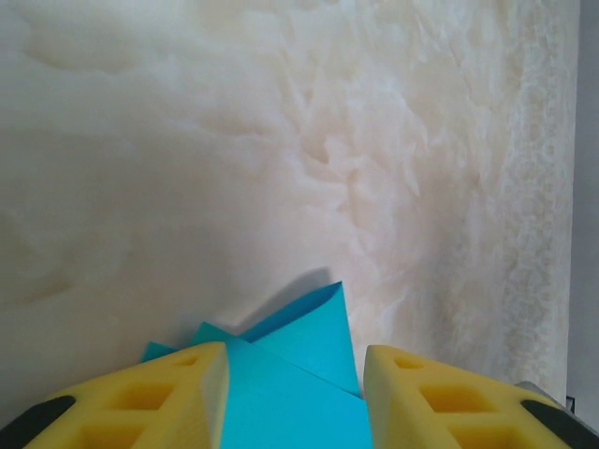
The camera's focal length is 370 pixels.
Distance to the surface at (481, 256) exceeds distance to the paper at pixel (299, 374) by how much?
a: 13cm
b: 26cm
a: 13cm
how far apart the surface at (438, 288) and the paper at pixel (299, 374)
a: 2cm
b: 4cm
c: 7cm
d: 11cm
d: 11cm
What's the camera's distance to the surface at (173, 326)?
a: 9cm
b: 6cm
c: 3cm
a: 9cm
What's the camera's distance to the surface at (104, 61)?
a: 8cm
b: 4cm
a: 8cm
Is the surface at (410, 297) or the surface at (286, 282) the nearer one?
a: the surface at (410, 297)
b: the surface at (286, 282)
b: the surface at (286, 282)
